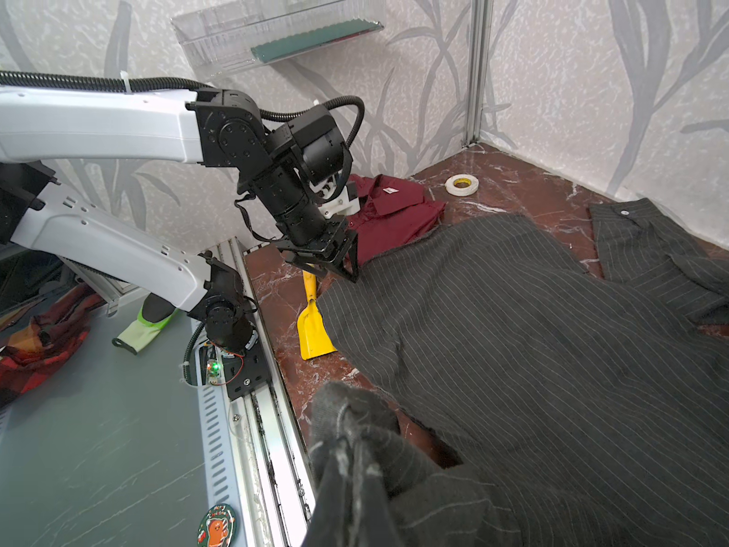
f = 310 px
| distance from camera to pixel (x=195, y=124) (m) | 0.285 |
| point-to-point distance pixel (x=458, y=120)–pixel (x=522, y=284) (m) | 0.562 |
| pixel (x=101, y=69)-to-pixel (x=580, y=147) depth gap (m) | 0.195 |
